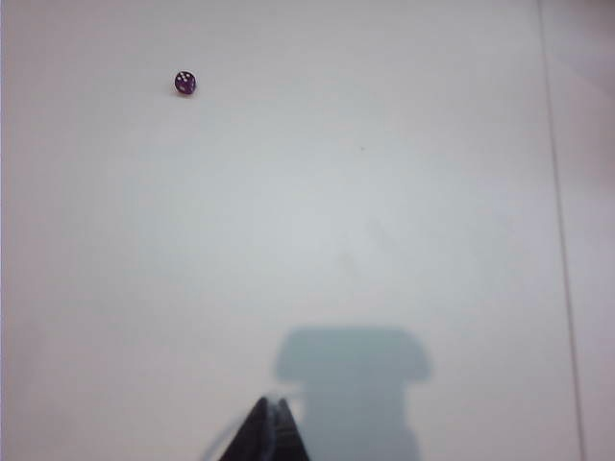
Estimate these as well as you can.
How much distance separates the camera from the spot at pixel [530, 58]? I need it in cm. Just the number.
38.1
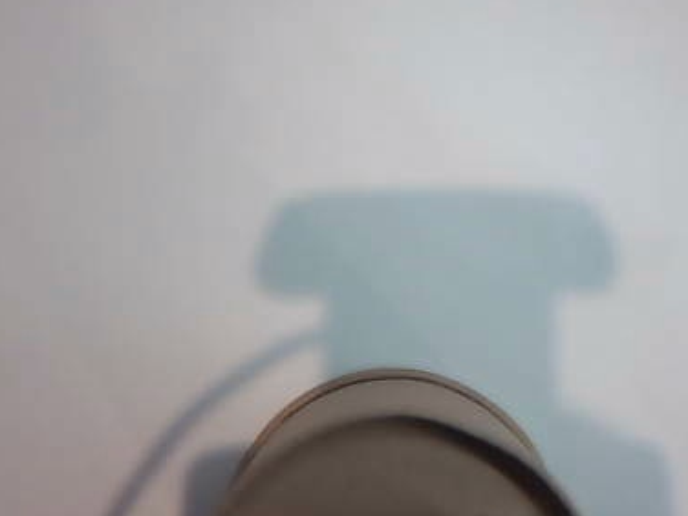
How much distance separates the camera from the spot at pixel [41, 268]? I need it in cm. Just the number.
21.0
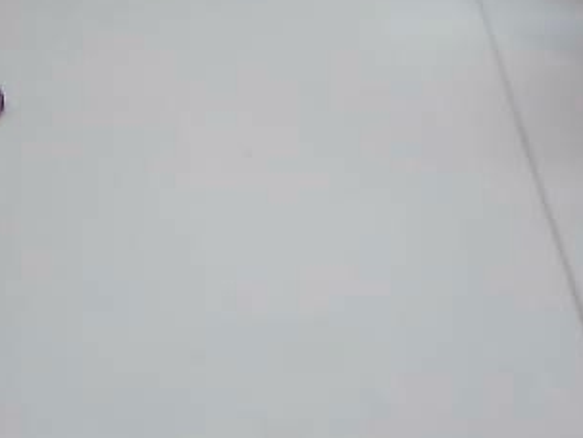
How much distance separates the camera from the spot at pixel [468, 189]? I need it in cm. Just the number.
43.8
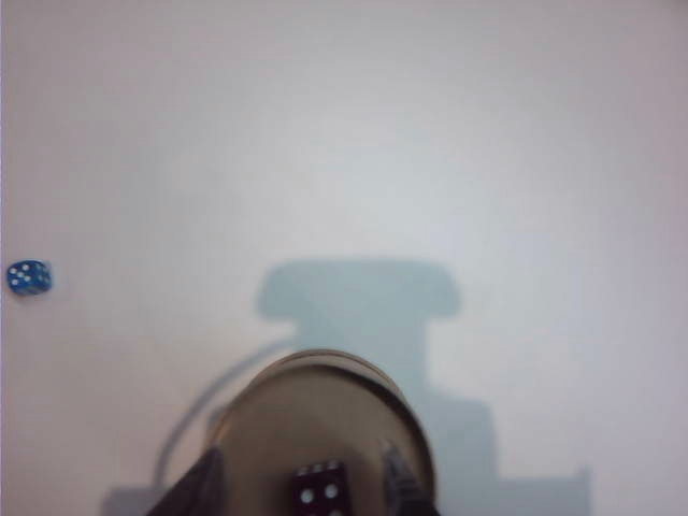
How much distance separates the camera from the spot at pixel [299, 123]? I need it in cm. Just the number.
24.1
